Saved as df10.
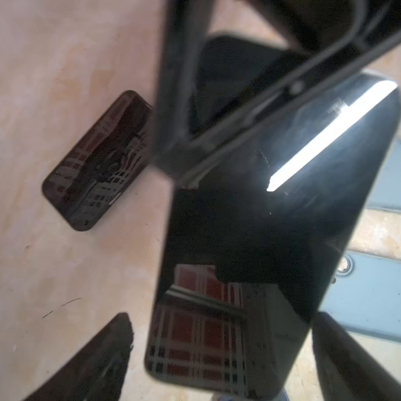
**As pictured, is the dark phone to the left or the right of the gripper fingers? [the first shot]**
left

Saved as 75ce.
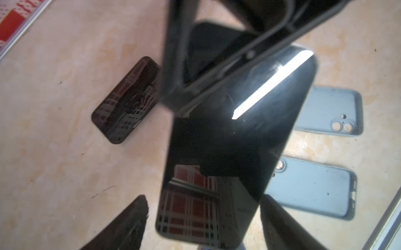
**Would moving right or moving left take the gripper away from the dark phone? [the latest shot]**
right

